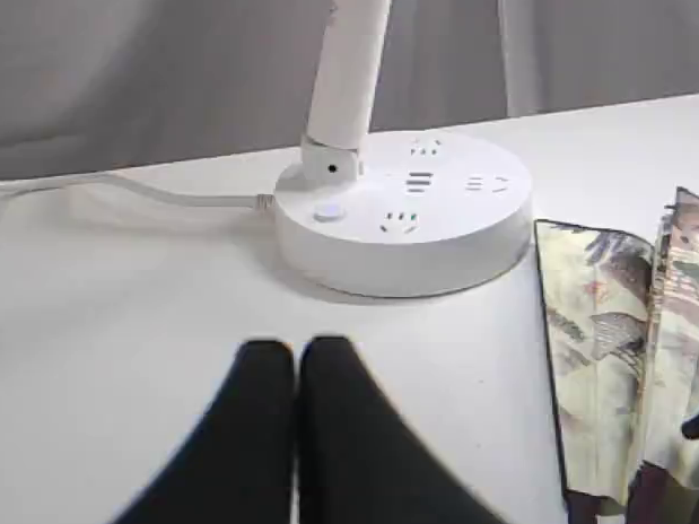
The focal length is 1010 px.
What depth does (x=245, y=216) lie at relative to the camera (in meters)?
0.617

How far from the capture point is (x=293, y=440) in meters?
0.095

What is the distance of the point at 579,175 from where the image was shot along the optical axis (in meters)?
0.634

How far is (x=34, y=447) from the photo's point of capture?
17.41 inches

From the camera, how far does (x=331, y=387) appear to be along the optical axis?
0.103 metres

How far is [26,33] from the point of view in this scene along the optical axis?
1235 mm

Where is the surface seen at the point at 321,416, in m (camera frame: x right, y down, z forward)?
(-0.003, 0.014, 0.096)

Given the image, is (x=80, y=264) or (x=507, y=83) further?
(x=507, y=83)

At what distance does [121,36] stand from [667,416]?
97.6 cm

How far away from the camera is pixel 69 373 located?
19.21 inches

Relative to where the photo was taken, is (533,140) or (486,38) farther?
(486,38)

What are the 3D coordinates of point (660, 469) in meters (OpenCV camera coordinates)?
(0.119, 0.079, 0.413)

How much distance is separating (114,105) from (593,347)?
0.944m

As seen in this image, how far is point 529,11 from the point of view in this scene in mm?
1269

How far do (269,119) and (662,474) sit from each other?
0.966 m

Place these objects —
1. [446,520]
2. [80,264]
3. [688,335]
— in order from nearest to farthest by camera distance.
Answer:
[446,520], [688,335], [80,264]

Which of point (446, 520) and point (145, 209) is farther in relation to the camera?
point (145, 209)

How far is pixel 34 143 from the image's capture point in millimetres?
1298

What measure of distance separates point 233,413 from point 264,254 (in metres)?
0.480

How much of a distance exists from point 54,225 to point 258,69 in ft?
2.304

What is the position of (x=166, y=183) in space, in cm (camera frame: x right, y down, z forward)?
(-11.8, -5.0, 64.6)

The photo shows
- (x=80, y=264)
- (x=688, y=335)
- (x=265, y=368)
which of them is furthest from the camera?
(x=80, y=264)

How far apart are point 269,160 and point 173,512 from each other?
59.5 cm
